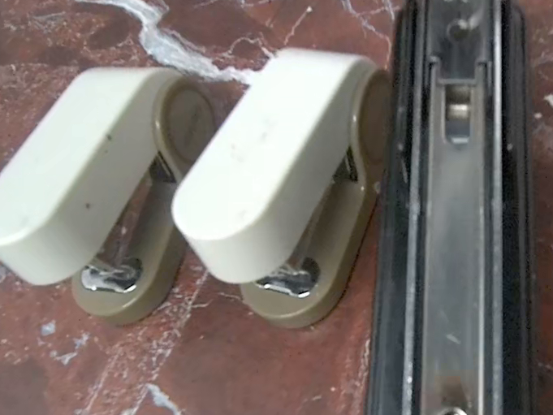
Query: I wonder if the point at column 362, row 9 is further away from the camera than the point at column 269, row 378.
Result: Yep.
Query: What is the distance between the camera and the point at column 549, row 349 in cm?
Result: 11.2
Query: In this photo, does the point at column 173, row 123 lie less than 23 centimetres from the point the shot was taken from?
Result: Yep.
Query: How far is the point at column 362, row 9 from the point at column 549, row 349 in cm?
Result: 12.3
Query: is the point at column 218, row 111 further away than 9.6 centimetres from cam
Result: Yep.
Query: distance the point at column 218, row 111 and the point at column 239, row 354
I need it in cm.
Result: 7.9
